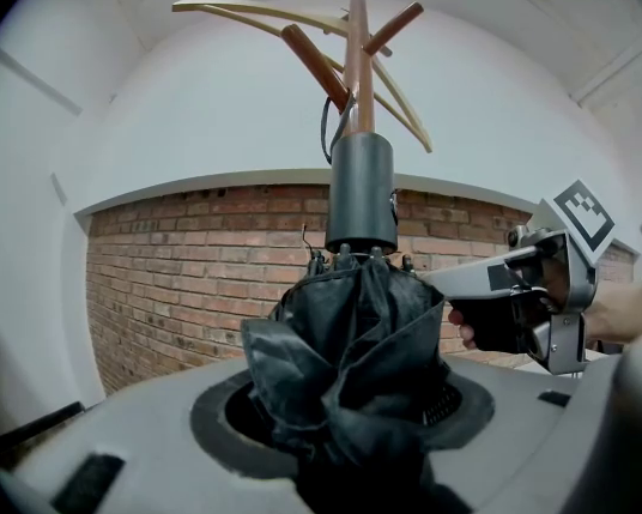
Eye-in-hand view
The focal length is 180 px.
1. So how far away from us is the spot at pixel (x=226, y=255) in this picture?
Around 24.0 inches
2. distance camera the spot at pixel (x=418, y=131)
Around 10.2 inches
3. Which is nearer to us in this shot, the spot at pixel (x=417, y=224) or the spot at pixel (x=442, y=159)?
The spot at pixel (x=442, y=159)
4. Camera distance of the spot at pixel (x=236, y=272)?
Around 23.7 inches
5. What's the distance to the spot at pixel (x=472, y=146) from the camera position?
Around 16.1 inches
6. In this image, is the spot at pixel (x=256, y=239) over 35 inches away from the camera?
No
